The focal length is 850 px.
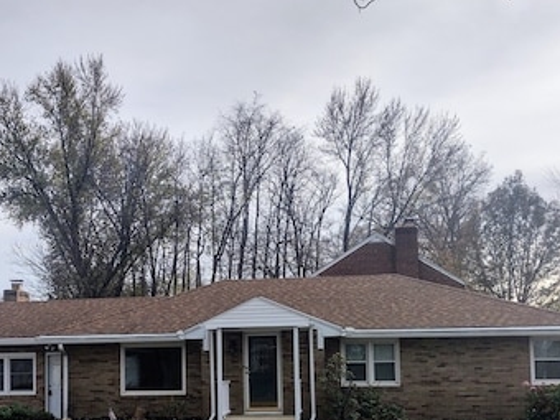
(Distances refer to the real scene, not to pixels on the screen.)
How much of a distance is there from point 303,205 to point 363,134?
450 cm

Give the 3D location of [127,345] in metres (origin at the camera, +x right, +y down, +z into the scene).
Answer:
(-4.11, 3.65, 22.61)

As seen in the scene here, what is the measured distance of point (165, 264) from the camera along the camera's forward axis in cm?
4292

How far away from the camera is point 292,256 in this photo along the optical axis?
4260 centimetres

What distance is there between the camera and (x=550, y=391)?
20.7 meters

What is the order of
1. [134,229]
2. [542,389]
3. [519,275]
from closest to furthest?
[542,389] → [134,229] → [519,275]

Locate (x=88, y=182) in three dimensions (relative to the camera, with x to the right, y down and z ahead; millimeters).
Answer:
(-8921, -1306, 38848)

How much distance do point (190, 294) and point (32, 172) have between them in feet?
50.8

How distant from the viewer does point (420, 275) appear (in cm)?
3305

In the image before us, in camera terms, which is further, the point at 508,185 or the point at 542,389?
the point at 508,185

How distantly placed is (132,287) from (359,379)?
21.8 meters

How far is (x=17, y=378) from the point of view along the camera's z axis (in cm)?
2330

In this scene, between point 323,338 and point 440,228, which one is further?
point 440,228

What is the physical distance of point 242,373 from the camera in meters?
22.2

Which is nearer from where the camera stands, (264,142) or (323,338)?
(323,338)

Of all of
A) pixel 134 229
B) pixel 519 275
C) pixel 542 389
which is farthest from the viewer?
pixel 519 275

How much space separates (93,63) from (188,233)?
940 centimetres

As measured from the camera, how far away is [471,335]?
71.4 ft

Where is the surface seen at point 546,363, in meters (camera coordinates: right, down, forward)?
(6.73, 3.90, 22.35)

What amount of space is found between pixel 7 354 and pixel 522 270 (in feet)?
102

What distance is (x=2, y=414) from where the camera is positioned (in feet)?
69.4

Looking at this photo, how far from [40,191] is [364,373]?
21.5 metres

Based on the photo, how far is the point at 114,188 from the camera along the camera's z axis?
129ft
